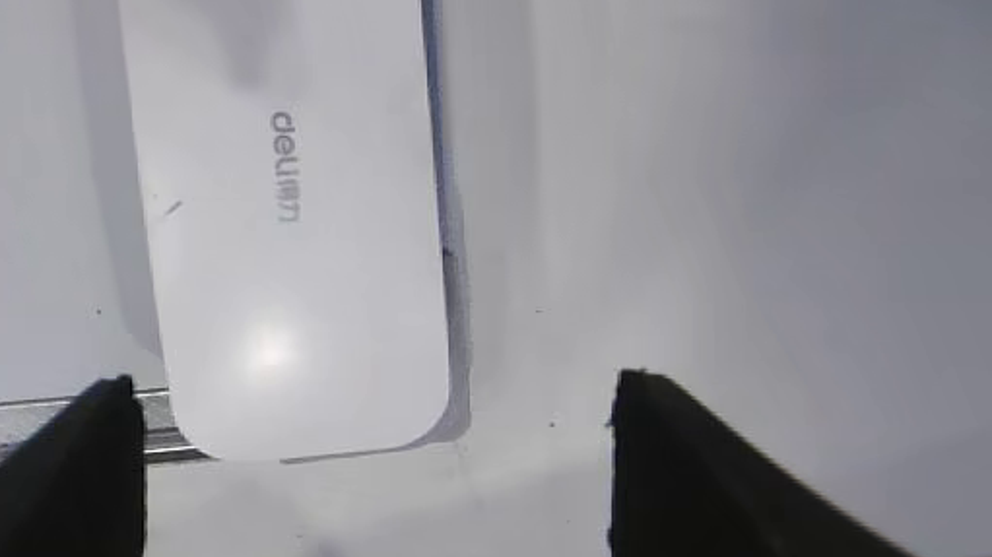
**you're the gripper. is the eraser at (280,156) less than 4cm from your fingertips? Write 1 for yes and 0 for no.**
0

